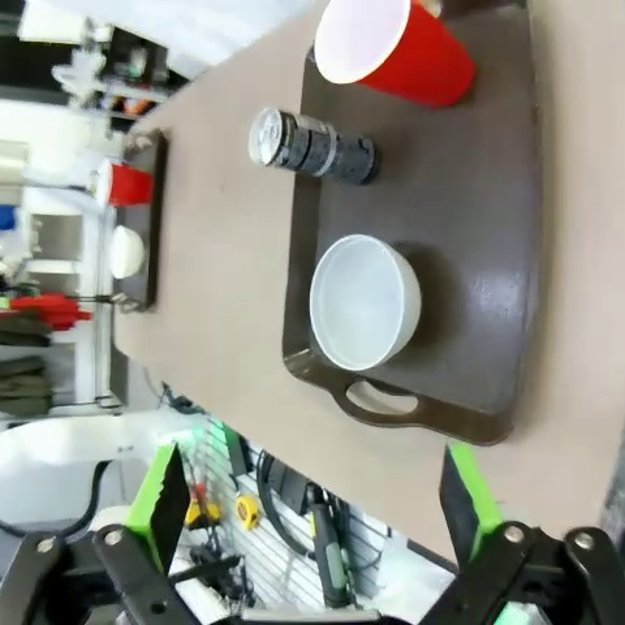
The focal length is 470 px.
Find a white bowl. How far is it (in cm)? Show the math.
Pixel: (366, 298)
Edge pixels: (365, 236), (365, 369)
Apparent size = 369 - 236 = 133 px
Actual size ≈ 11.2 cm
Depth = focal length × actual size / apparent size = 470 × 11.2 / 133 = 39.6 cm
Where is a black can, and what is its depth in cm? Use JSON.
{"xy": [302, 143], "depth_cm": 37.5}
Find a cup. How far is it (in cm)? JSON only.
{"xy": [388, 46], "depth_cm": 27.7}
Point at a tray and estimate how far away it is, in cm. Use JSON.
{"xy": [452, 198], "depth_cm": 37.0}
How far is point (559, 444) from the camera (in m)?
0.30
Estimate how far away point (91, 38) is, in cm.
239.9
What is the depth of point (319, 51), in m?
0.33
